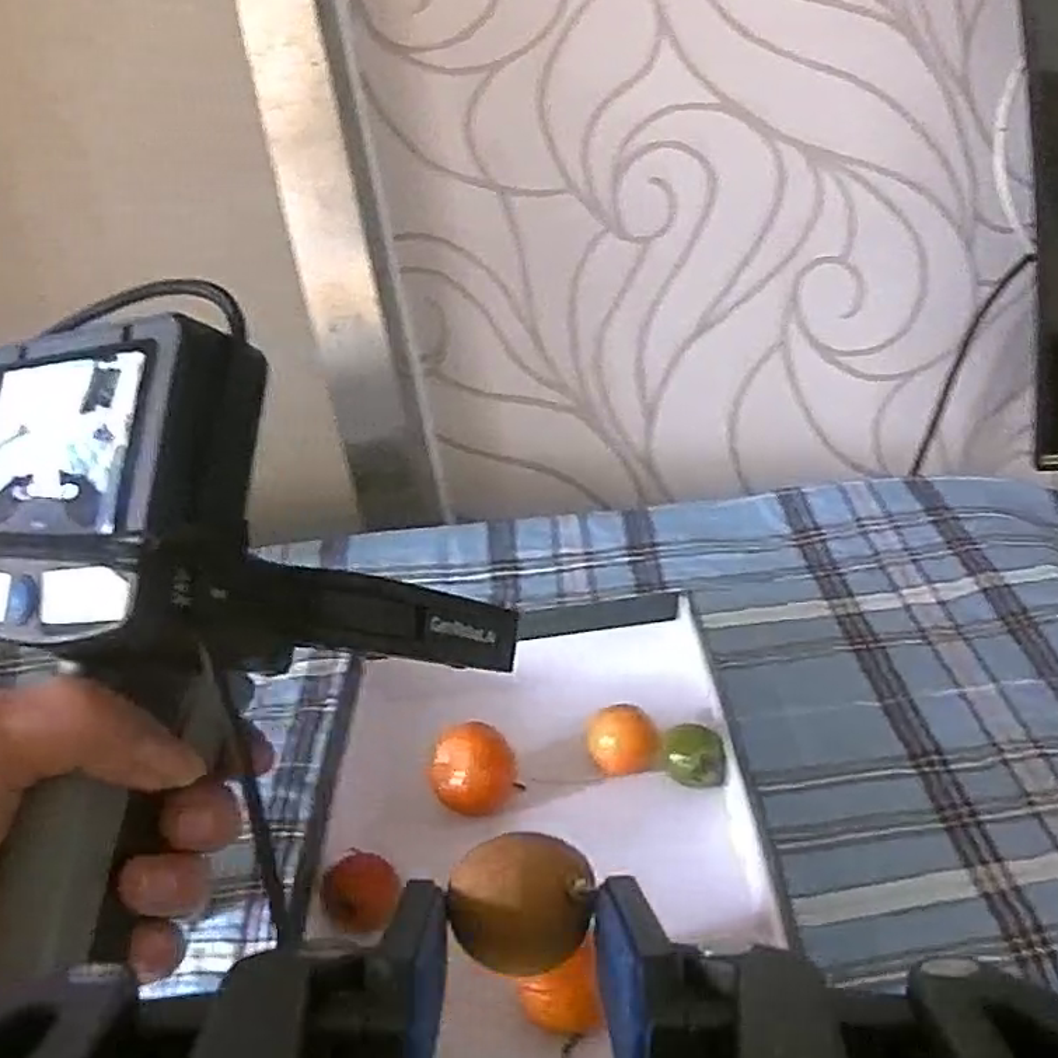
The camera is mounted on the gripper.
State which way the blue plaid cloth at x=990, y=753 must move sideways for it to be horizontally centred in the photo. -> Left.
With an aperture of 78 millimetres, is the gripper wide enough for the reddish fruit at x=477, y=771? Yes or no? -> Yes.
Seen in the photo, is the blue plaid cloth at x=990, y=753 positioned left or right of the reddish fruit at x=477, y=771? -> Right.
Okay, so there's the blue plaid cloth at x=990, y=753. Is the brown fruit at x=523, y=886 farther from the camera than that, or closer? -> Closer.
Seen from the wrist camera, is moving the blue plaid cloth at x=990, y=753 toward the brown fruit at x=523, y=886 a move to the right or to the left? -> Left.
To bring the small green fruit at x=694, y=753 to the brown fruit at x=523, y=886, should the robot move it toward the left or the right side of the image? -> Left.
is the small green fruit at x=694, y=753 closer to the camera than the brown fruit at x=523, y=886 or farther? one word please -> Farther.
